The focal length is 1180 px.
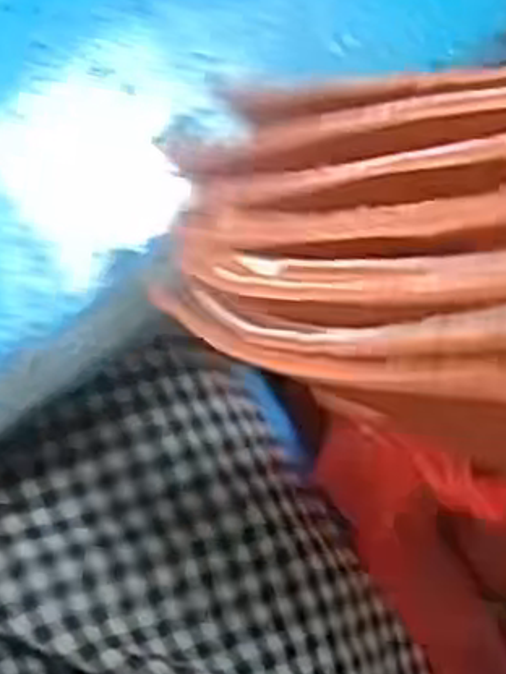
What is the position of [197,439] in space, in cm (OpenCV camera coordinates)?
(-1.9, 3.5, 40.0)

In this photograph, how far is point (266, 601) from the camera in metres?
0.391

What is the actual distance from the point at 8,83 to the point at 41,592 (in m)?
0.161

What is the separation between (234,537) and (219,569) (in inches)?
0.47

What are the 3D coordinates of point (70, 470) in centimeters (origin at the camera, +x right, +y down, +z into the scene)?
(-5.9, 4.3, 38.0)

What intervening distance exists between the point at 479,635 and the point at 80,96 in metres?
0.350

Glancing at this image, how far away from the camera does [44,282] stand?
0.877ft

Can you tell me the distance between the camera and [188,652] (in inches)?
14.63

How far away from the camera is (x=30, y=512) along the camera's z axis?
14.70 inches

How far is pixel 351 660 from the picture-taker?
0.408m

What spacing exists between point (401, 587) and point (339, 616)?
86mm

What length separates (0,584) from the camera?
0.358 metres

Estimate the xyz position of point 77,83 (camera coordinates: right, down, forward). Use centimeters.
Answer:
(-4.1, -6.0, 27.4)

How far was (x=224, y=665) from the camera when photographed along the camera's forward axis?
375 millimetres

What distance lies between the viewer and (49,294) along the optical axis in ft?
0.878

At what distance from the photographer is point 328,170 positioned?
0.169 meters
